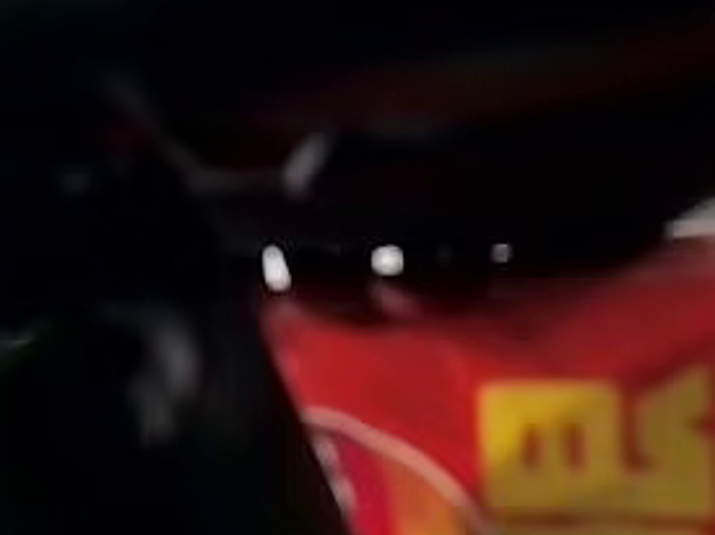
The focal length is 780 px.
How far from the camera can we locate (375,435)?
3.53 inches

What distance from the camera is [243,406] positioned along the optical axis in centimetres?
6.3

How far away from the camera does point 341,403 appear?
0.090 meters

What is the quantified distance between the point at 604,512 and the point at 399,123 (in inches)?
2.13

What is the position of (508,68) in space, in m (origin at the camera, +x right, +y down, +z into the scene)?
(0.011, -0.014, 0.058)

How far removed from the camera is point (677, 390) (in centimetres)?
8.6

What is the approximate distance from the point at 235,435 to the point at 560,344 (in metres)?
0.042

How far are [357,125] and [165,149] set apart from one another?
0.015 m

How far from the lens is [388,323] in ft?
0.293

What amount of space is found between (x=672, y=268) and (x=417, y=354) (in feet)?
0.099

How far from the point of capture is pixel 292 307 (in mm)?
91

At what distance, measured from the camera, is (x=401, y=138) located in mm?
63

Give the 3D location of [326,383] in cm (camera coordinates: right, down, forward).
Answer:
(-0.4, 1.3, 9.0)

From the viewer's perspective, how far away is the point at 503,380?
8.9 cm

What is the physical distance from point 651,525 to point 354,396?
39 millimetres

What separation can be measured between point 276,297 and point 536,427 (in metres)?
0.034

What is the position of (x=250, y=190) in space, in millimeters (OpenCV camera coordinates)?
(-9, -6, 68)

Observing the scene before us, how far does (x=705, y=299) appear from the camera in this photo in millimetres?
85
